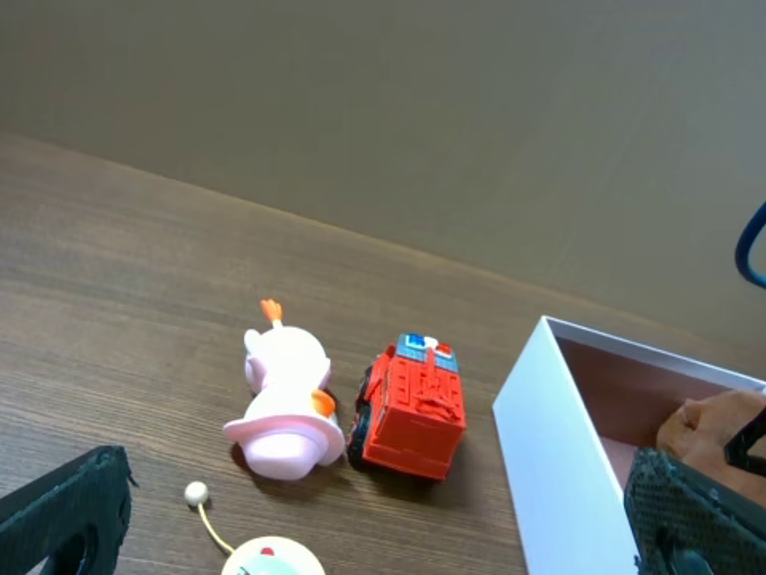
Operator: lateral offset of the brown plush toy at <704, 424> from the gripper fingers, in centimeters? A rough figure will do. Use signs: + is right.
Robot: 23
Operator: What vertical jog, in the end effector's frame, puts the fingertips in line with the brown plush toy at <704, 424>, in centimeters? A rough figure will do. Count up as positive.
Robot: -18
